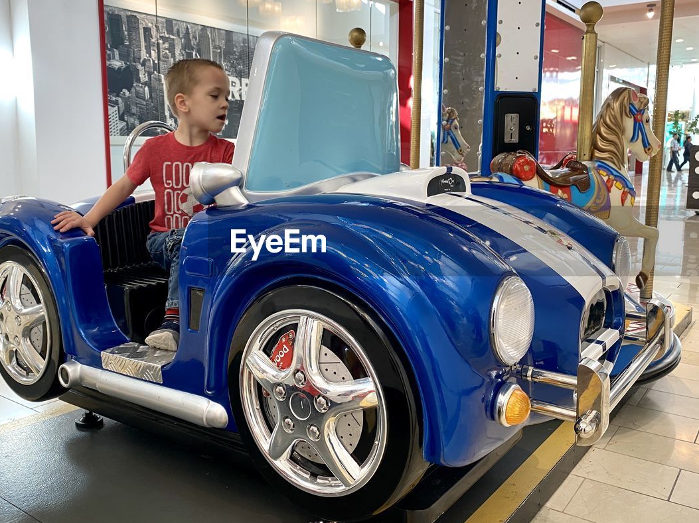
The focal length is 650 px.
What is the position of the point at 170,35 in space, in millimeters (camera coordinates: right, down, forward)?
(-1846, -2340, 6599)

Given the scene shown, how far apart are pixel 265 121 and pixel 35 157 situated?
4.34 meters

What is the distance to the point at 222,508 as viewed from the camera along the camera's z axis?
174 cm

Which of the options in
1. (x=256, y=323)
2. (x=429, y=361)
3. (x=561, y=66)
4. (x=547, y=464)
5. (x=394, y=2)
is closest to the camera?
(x=429, y=361)

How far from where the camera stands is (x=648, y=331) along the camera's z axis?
217cm

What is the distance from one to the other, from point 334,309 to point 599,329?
3.27ft

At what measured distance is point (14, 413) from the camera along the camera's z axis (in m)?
2.56

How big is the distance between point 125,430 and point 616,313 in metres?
1.68

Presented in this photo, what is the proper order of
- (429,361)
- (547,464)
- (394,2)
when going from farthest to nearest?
(394,2) > (547,464) > (429,361)

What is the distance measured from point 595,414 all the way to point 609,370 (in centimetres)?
11

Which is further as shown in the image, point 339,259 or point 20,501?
point 20,501

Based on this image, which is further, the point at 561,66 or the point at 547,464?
the point at 561,66

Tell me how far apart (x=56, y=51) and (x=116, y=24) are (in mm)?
812

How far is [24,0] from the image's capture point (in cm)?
509

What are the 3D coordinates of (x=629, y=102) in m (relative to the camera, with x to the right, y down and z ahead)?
(1.66, -0.95, 3.85)

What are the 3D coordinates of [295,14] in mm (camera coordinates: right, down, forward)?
(-717, -3258, 8424)

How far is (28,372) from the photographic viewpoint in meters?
2.23

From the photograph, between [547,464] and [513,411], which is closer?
[513,411]

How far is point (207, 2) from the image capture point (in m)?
7.00

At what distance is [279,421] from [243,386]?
0.41 feet

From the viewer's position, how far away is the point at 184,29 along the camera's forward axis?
675cm

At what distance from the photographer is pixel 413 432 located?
4.46ft

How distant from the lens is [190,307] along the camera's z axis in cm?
175
